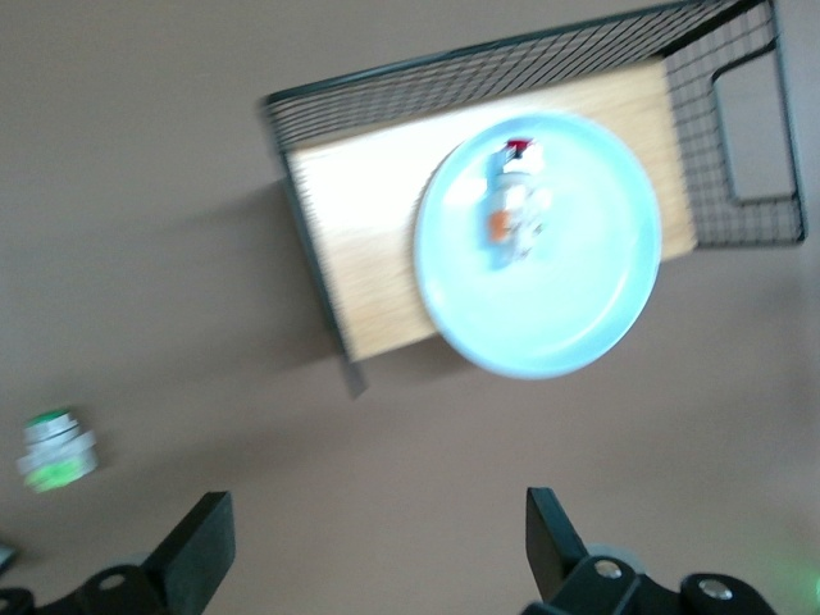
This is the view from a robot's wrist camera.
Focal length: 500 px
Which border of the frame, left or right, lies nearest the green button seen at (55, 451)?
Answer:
Left
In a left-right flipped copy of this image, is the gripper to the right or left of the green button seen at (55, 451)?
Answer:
Left
